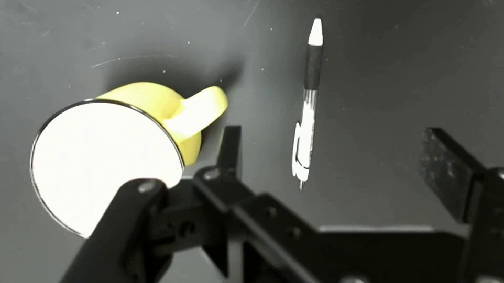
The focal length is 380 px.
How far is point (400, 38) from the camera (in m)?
0.296
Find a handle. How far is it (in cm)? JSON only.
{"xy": [204, 107], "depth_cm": 24.3}
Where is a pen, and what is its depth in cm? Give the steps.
Pixel: (304, 135)
Endpoints: (299, 180), (316, 18)
Size in the image = sqrt((316 - 299)**2 + (180 - 18)**2) = 163 px
Real size ~ 13.6 cm
Distance from the camera = focal length * real size / size in the image = 380 * 13.6 / 163 = 31.7 cm
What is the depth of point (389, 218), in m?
0.336
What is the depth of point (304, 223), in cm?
8.8
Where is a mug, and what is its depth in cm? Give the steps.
Pixel: (122, 137)
Endpoints: (38, 195), (218, 87)
Size in the image = sqrt((218 - 38)**2 + (195 - 87)**2) = 210 px
Real size ~ 13.1 cm
Distance from the camera = focal length * real size / size in the image = 380 * 13.1 / 210 = 23.7 cm
